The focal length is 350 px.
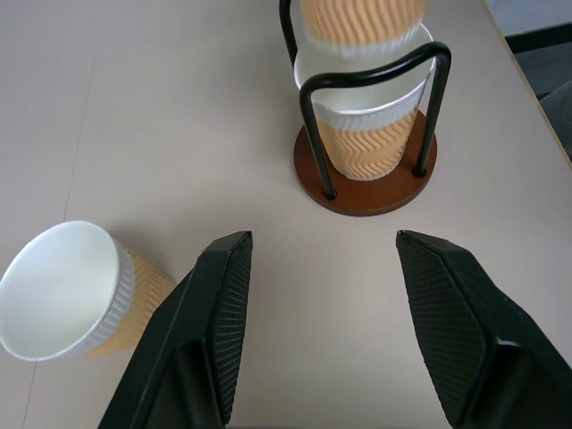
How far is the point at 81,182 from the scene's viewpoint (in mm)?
326

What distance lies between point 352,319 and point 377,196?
0.289ft

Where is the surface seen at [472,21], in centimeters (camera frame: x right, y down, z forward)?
(16.5, -17.3, 30.9)

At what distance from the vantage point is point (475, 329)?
0.204 ft

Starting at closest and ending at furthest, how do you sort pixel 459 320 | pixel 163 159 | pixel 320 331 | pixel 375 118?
pixel 459 320
pixel 375 118
pixel 320 331
pixel 163 159

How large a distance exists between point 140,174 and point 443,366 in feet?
0.982

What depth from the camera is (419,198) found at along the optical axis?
0.252 metres

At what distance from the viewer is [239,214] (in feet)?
0.910

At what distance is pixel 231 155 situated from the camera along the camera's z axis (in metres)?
0.299

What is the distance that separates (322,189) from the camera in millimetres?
264

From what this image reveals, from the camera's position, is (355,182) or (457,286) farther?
(355,182)

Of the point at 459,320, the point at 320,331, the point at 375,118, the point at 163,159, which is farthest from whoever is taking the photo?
the point at 163,159

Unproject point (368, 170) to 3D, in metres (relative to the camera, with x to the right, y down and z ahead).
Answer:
(0.056, -0.031, 0.241)

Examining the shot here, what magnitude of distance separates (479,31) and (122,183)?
341mm

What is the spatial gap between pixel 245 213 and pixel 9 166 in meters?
0.266

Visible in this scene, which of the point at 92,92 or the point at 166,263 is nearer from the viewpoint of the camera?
the point at 166,263

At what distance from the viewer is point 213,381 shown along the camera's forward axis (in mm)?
65

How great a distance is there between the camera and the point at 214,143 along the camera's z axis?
308mm

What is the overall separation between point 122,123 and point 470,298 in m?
0.356

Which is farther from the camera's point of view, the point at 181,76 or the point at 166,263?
the point at 181,76

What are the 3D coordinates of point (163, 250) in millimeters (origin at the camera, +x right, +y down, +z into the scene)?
(-98, 28, 280)

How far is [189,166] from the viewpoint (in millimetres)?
305

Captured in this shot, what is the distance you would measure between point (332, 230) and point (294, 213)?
0.032 meters
